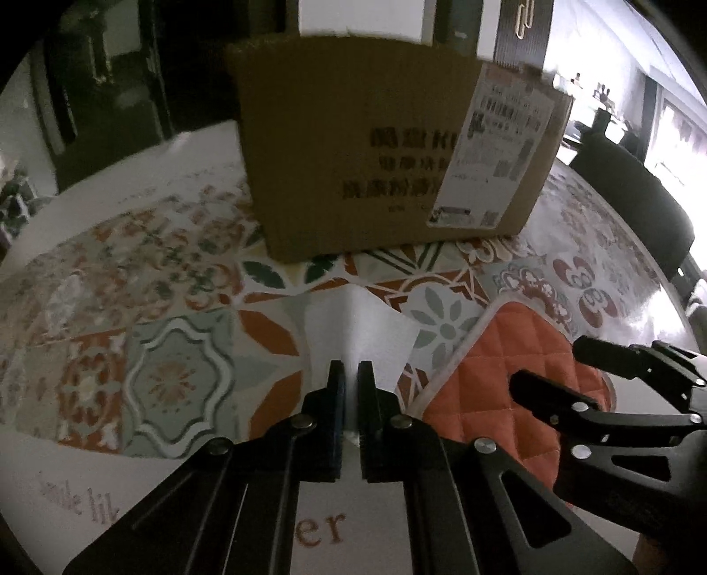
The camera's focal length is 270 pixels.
Check the photo: how much farther is the spot at (201, 182) than the spot at (272, 301)?
(1) 102 mm
(2) 10 mm
(3) 21 mm
(4) 46 mm
(1) 102 mm
Check the photo: how much farther is the spot at (564, 226) than the white sponge at (358, 323)?
(1) 1274 mm
(2) 125 mm
(3) 270 mm
(4) 587 mm
(2) 125 mm
Check the photo: how much farther is the spot at (224, 318) than the spot at (379, 75)?
(1) 72 mm
(2) 135 mm
(1) 72 mm
